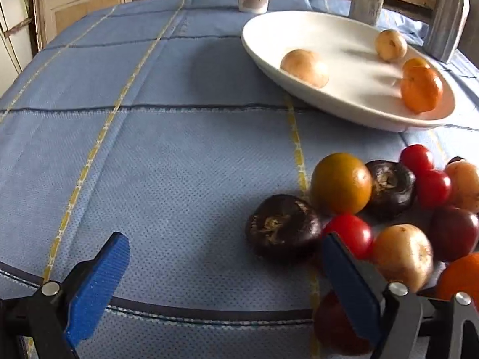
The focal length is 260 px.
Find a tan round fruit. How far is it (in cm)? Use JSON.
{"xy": [303, 64], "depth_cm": 20.0}
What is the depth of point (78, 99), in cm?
23.5
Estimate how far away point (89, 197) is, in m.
0.160
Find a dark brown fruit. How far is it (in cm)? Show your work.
Location: (285, 228)
Endpoints: (246, 224), (321, 233)
Span in the image = √((321 - 246)² + (233 - 224)²) = 76 px
Real span ≈ 3.9 cm
Distance = focal length × real span / span in the image = 260 × 3.9 / 76 = 13.3 cm
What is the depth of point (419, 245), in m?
0.102
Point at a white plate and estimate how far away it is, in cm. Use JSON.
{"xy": [362, 91], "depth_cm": 22.8}
